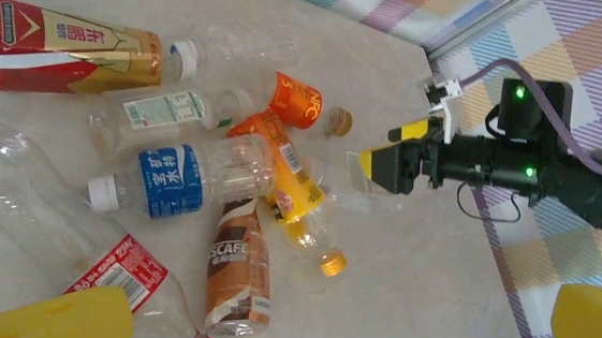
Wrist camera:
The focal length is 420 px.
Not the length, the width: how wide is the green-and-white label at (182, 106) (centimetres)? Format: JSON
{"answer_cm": 2.7}
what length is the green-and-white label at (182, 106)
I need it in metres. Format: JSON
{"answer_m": 0.073}
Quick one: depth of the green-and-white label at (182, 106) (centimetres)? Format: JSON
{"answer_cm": 40.5}
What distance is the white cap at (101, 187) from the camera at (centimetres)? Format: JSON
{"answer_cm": 35.6}
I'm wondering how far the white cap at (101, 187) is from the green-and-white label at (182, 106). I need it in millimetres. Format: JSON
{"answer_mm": 102}
